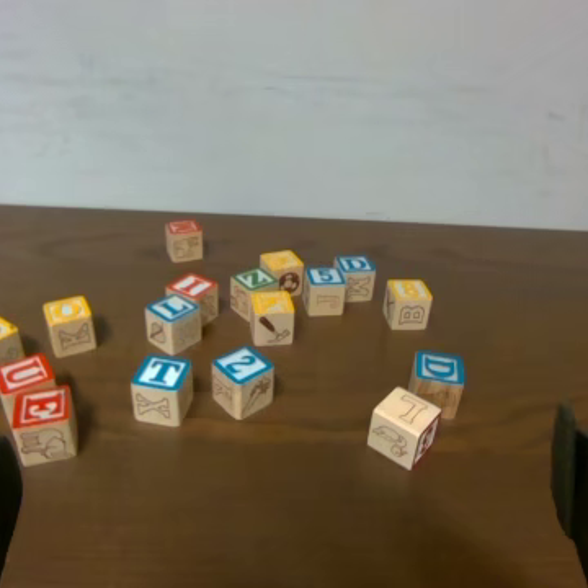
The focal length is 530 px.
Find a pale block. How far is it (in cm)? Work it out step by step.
Pixel: (405, 417)
Edges: (384, 455), (420, 398)
Apparent size = √((420 − 384)² + (455 − 398)²) = 67 px
Real size ≈ 4.0 cm
Depth = focal length × real size / apparent size = 530 × 4.0 / 67 = 31.6 cm
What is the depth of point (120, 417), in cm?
33.6
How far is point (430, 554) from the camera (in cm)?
26.5
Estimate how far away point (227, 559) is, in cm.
25.9
